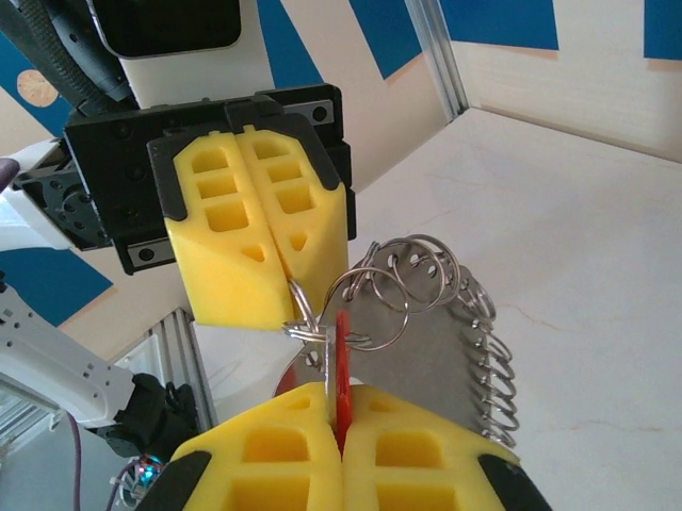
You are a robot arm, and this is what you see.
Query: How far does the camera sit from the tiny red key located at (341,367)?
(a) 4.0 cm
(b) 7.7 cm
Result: b
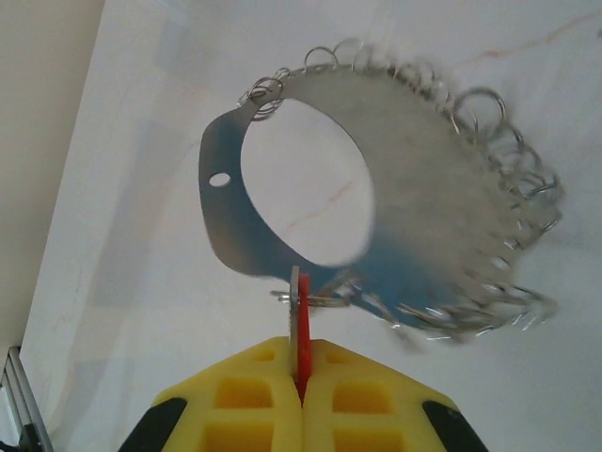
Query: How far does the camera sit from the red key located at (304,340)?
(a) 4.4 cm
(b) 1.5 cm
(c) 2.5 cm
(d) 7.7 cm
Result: d
